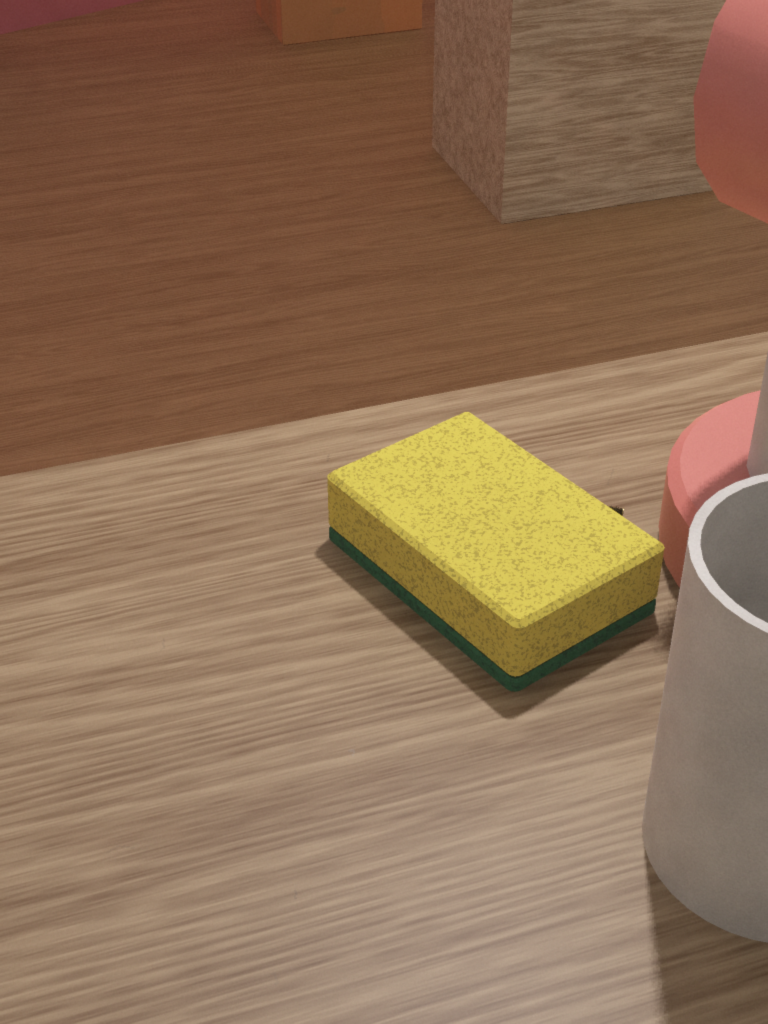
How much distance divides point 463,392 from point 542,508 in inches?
4.98

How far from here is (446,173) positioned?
8.676 ft

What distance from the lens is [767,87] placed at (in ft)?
1.36

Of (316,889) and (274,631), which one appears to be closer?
(316,889)

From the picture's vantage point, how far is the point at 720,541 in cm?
39.0

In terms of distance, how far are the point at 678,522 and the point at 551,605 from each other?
0.222 feet

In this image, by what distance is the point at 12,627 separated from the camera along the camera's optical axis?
19.69 inches

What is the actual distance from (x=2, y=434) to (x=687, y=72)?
127.7 cm

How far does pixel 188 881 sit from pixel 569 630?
14.7 cm

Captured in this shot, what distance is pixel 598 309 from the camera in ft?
7.40

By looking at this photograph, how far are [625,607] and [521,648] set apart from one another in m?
0.05

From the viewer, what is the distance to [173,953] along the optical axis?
39.6cm

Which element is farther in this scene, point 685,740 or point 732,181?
point 732,181

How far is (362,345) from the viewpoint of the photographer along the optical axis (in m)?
2.17

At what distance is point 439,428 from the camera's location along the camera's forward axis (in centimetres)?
54.1

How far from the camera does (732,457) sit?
519 mm

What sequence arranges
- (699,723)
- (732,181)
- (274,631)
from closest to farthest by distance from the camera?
(699,723)
(732,181)
(274,631)

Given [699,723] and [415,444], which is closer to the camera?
[699,723]

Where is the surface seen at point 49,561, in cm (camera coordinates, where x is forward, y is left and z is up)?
(52.8, 12.1, -1.8)

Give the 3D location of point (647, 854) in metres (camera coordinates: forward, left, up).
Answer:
(0.422, -0.076, -0.099)

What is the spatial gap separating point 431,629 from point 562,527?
0.186 ft

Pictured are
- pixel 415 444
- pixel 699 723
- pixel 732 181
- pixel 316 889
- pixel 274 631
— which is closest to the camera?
pixel 699 723

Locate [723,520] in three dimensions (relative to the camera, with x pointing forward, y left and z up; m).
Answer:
(0.385, -0.090, -0.002)
